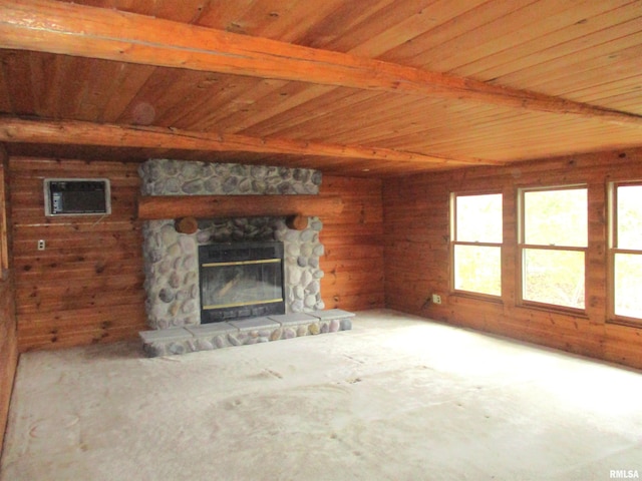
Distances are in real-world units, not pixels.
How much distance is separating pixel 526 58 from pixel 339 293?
540 centimetres

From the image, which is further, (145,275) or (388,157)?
(145,275)

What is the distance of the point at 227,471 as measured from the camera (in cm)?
277

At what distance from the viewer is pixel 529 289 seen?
5539 millimetres

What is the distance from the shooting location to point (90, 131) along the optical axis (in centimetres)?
358

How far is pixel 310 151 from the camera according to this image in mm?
4508

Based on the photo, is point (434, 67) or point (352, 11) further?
point (434, 67)

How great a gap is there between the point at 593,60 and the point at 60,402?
168 inches

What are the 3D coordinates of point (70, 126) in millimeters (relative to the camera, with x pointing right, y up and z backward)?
(-1807, 822, -3506)

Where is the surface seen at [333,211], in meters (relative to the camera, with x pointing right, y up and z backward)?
(0.16, 0.37, -6.27)

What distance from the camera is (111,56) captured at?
187 centimetres

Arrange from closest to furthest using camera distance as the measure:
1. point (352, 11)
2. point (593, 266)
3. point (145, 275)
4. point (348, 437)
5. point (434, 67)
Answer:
1. point (352, 11)
2. point (434, 67)
3. point (348, 437)
4. point (593, 266)
5. point (145, 275)

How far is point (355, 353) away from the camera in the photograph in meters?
5.16

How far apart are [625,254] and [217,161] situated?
172 inches

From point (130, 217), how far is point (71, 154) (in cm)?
100

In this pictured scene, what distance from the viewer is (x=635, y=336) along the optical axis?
4.50 meters

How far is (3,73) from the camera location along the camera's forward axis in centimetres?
239

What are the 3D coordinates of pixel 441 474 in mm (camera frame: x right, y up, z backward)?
(673, -1305, -2705)

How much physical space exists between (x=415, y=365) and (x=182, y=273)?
2.84 meters

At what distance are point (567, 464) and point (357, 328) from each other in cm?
367

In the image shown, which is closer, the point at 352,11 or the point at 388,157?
the point at 352,11

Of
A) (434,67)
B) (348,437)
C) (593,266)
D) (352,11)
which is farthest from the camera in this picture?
(593,266)

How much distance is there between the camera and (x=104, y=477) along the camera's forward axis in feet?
8.93
